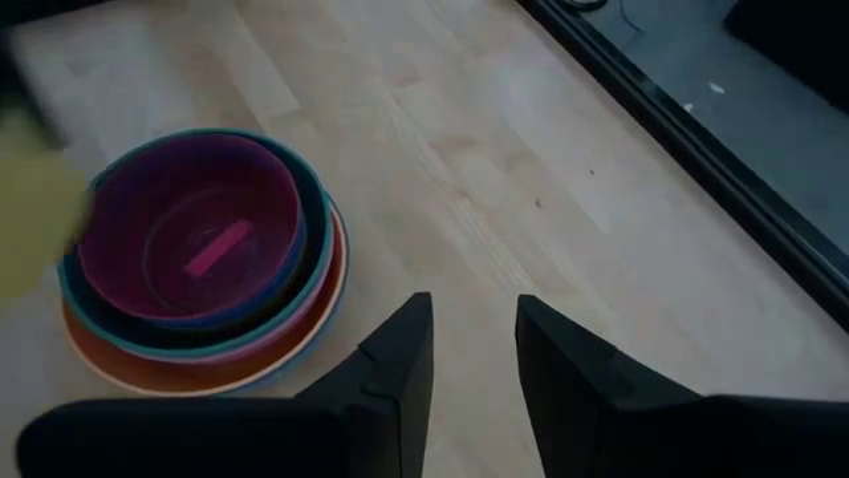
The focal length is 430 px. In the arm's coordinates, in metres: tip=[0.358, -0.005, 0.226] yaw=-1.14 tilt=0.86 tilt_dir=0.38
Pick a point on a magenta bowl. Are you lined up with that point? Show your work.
Magenta bowl: pixel (193, 231)
Spot straight below the gripper: (420, 418)
Gap right in the image ≈ -0.157 m
Gap up in the image ≈ 0.105 m
Image right, in the arm's axes = (cos(yaw), sin(yaw)) = (cos(-1.14), sin(-1.14)) = (0.418, -0.909)
Image up, in the arm's axes = (-sin(yaw), cos(yaw)) = (0.909, 0.418)
Move = gap right · image right + gap up · image up = -0.157 · (0.418, -0.909) + 0.105 · (0.909, 0.418) = (0.030, 0.187) m
Target = tip + move = (0.358, -0.005) + (0.030, 0.187) = (0.388, 0.182) m
Distance to move = √(0.030² + 0.187²) = 0.189 m
Lined up (within 0.02 m)? 0.189 ≥ 0.02, so no
